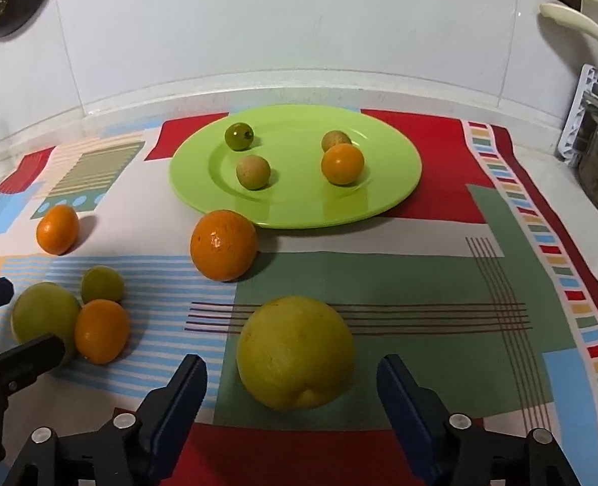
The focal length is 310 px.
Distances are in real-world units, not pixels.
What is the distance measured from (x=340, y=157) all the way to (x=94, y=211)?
224mm

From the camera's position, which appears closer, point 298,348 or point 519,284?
point 298,348

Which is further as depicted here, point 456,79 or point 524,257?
point 456,79

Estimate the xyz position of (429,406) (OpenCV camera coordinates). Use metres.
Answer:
(0.038, 0.046, 0.074)

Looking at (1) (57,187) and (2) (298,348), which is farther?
(1) (57,187)

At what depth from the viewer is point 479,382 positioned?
13.0 centimetres

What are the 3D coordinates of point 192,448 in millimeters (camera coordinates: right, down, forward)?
(-48, 92, 111)

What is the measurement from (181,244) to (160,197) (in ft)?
0.229

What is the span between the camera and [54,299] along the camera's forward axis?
0.126 meters

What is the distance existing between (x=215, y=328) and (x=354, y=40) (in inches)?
13.28

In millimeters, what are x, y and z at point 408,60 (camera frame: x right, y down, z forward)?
(133, -225, 314)

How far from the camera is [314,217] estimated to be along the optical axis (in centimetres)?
19.8

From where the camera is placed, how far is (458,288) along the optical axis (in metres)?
0.175

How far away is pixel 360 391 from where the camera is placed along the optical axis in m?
0.132

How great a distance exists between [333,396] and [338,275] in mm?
85

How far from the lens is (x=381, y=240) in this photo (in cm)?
20.5

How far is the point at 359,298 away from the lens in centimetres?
17.2

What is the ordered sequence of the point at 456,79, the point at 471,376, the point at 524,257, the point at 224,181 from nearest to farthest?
1. the point at 471,376
2. the point at 524,257
3. the point at 224,181
4. the point at 456,79

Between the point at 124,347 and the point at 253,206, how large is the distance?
0.125 metres

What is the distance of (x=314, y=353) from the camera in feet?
0.336

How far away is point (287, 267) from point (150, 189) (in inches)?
6.34

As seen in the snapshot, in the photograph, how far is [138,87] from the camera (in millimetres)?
339

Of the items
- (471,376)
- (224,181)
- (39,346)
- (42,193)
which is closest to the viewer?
(39,346)
